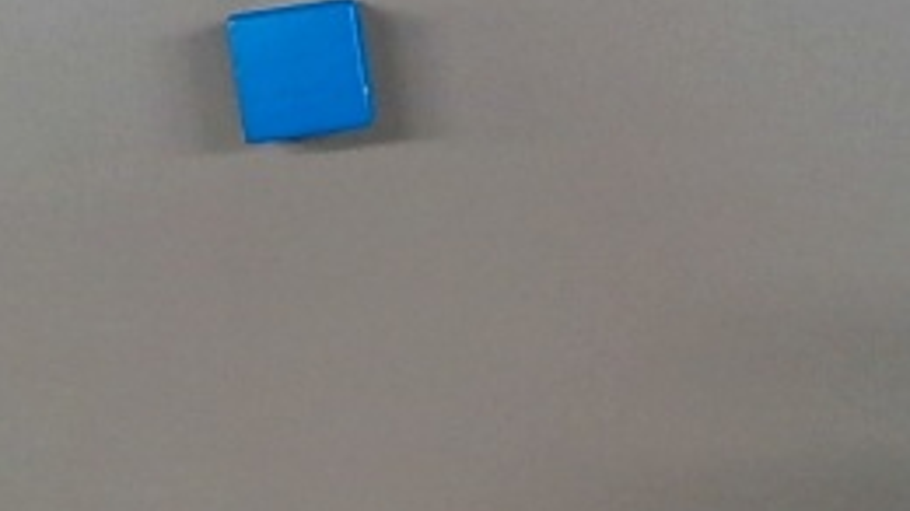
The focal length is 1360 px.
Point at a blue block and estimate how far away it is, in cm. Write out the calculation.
Pixel: (295, 57)
Opposite edges: (291, 8), (311, 136)
Span in pixels = √((311 − 291)² + (136 − 8)²) = 130 px
Real span ≈ 4.9 cm
Distance from the camera = focal length × real span ÷ span in pixels = 1360 × 4.9 ÷ 130 = 51.3 cm
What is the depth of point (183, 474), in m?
0.59
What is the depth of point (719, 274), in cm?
57.4
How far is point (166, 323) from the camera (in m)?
0.58
